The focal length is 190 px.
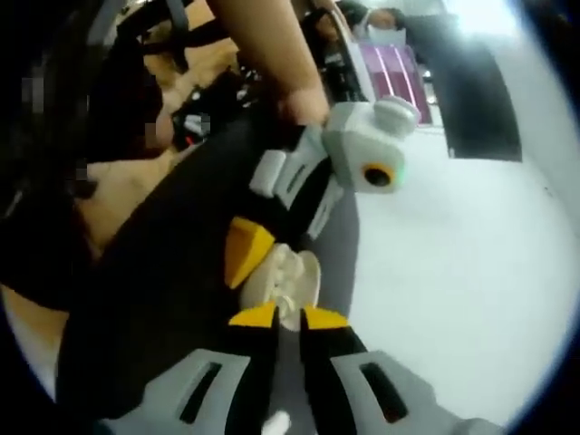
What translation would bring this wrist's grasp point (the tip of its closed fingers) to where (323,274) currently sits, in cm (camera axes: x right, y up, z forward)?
(4.7, -4.4, 20.3)

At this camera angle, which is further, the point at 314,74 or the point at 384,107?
the point at 314,74

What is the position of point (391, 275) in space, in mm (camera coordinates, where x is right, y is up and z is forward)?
(395, -221, 656)

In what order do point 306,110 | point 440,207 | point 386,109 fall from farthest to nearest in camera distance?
point 440,207 → point 306,110 → point 386,109

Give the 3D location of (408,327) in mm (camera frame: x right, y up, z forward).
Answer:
(407, -377, 491)

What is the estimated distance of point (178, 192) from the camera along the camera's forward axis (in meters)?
0.101

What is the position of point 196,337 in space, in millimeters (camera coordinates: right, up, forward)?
(-62, -78, 97)

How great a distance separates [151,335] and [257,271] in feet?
0.272

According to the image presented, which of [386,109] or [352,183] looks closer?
[386,109]

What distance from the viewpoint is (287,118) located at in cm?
16.2

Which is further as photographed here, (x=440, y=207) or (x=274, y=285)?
(x=440, y=207)

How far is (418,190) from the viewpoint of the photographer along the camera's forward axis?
33.57 inches

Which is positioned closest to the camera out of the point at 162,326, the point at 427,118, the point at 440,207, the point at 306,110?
the point at 162,326

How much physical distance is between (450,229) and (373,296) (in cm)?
47.0

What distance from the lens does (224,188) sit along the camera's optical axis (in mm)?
134

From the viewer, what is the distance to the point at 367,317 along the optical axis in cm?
58.8

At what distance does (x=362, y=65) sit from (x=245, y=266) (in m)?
0.720

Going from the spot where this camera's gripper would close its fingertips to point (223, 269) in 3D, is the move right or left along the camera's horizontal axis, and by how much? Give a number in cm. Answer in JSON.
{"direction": "left", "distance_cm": 5.9}

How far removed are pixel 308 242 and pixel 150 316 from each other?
0.225 metres

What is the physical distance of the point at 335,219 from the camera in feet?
1.402

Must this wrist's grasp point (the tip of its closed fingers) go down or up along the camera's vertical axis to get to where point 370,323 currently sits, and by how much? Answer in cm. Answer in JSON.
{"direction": "down", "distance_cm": 32.1}

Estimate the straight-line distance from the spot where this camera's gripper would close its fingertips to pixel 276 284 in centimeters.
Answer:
2.3

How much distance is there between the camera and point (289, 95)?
0.159 metres

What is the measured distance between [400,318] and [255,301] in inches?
25.71

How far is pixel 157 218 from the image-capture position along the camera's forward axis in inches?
3.45

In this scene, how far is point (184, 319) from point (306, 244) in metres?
0.196

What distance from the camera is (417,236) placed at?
0.702m
